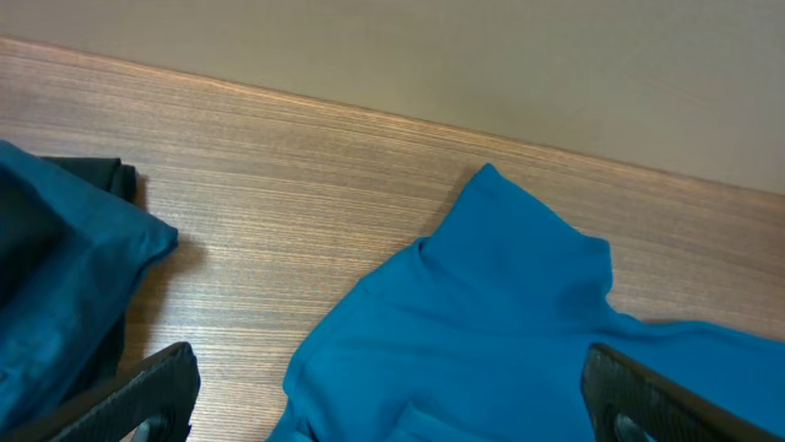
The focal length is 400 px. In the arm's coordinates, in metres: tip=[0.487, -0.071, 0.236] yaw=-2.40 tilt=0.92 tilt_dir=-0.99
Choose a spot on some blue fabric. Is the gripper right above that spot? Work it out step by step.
Blue fabric: pixel (443, 356)
Going straight down, the gripper lands at: (330, 395)
Offset right in the image ≈ 0.095 m
Offset up in the image ≈ 0.032 m
Image right, in the arm's axes = (cos(yaw), sin(yaw)) = (cos(-2.40), sin(-2.40)) = (-0.737, -0.675)
Image up, in the arm's axes = (-sin(yaw), cos(yaw)) = (0.675, -0.737)
Move = offset right × image right + offset up × image up = 0.095 × (-0.737, -0.675) + 0.032 × (0.675, -0.737) = (-0.048, -0.088) m
Goal = tip + move = (0.487, -0.071) + (-0.048, -0.088) = (0.439, -0.159) m
Length of the move = √((-0.048)² + (-0.088)²) = 0.100 m
Lined up (within 0.02 m)? 0.100 ≥ 0.02, so no
